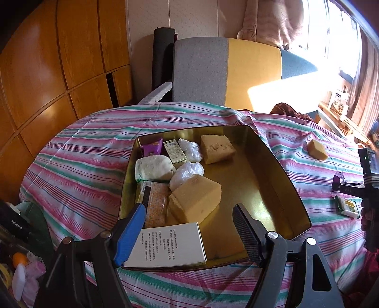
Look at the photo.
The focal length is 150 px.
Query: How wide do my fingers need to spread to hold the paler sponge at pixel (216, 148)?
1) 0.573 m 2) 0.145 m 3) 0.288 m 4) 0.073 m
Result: 4
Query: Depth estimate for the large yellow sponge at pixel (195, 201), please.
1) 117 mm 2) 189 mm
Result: 2
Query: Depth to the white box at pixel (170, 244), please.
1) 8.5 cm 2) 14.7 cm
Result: 2
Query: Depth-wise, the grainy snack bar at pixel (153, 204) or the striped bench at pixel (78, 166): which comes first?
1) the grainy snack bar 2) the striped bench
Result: 1
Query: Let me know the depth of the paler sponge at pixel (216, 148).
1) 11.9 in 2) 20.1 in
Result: 1
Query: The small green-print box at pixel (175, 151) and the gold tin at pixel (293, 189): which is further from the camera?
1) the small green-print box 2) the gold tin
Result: 1
